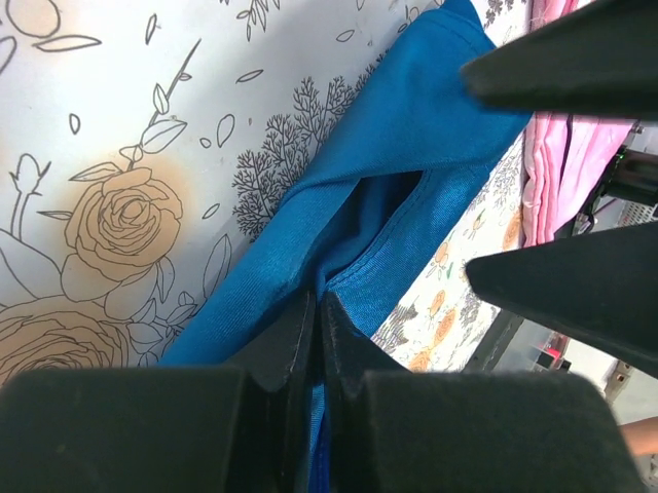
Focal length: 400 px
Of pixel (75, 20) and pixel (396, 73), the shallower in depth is pixel (75, 20).
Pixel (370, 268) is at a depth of 15 cm.
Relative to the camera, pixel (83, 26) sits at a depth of 7 cm.
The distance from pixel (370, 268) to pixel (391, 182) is 3 cm.
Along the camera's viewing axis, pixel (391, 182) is 15 cm out.
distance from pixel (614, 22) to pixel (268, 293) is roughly 10 cm
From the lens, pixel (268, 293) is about 12 cm away.
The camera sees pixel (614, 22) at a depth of 7 cm.
